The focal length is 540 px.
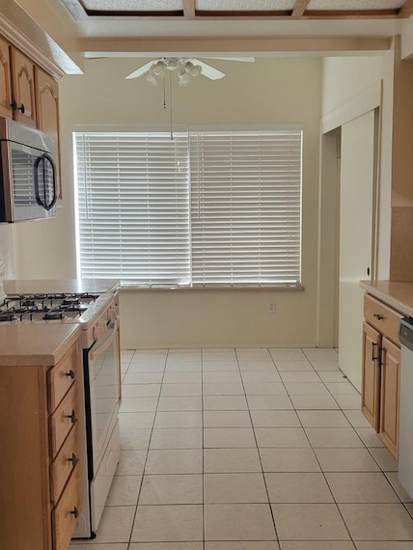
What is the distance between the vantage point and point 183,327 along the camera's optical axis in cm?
530

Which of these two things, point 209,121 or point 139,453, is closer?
point 139,453

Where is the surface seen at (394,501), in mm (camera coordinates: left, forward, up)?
(-918, 2639, -1106)

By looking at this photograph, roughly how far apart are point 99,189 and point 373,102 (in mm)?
2662

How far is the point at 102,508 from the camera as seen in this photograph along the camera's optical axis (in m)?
2.57

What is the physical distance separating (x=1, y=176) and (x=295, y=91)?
135 inches

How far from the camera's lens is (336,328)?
207 inches

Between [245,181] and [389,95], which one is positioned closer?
[389,95]

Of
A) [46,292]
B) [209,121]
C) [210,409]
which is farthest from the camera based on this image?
[209,121]

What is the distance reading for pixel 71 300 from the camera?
2.79 metres

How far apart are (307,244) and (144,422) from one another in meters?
2.49

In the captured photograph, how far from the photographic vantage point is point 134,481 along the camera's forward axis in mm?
2856

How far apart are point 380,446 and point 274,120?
3.09 m

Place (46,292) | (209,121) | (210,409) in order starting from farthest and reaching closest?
(209,121)
(210,409)
(46,292)

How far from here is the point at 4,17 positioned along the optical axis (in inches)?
91.0

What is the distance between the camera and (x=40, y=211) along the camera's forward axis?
272 centimetres

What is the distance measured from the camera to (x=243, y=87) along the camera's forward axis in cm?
498

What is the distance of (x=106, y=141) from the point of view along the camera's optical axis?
16.5 feet

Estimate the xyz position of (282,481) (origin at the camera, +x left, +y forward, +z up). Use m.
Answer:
(-0.40, 2.83, -1.09)

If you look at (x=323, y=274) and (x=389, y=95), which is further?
(x=323, y=274)

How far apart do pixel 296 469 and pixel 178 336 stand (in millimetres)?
2520

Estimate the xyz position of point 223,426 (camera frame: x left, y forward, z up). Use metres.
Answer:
(-0.11, 3.52, -0.99)

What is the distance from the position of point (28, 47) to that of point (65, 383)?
174 cm
